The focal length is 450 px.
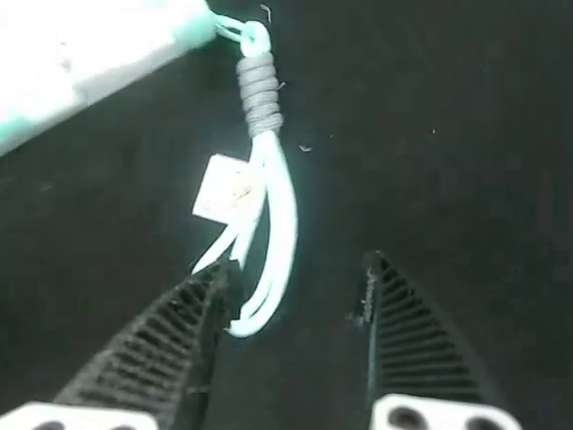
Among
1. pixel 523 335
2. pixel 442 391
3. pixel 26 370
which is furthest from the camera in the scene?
pixel 523 335

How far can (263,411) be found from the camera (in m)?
0.218

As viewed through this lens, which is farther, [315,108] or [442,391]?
[315,108]

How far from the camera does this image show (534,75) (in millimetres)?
240

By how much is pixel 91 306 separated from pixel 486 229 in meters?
0.196

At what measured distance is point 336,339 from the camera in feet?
0.733

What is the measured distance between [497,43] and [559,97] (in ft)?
0.143

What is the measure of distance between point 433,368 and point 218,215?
0.455ft

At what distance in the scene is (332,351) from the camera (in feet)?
0.732

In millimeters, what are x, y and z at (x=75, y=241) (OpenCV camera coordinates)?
(-97, 12, 207)

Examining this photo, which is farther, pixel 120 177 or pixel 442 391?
pixel 120 177

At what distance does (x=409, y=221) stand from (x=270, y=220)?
71 millimetres

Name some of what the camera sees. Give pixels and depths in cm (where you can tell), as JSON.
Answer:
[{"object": "tag", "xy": [222, 188], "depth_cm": 21.5}, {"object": "cord", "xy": [282, 228]}]

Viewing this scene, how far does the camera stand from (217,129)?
21.7 centimetres

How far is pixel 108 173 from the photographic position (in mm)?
209

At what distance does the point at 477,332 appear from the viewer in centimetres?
23.3

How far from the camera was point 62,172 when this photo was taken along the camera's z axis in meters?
0.207

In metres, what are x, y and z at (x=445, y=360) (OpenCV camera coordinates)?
(0.033, 0.031, 0.097)
